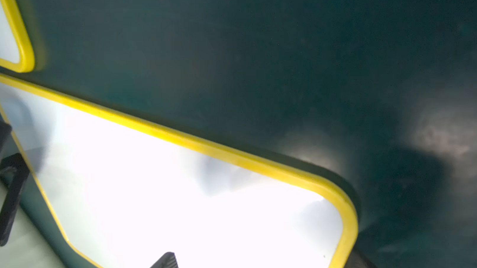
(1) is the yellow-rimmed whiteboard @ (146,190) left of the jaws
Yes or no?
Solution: yes
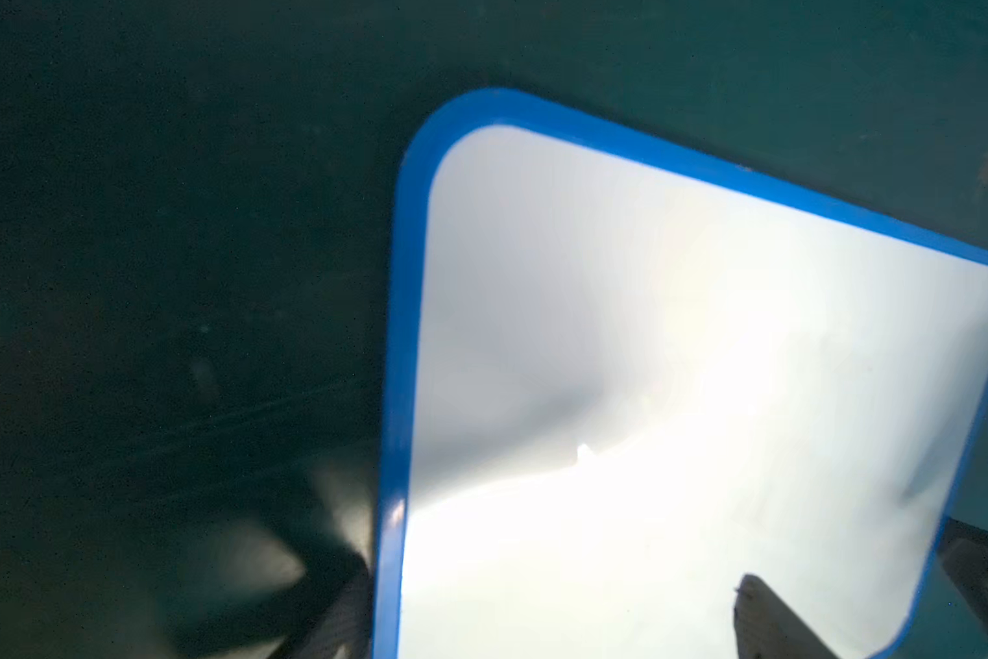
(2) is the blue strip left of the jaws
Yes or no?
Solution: yes
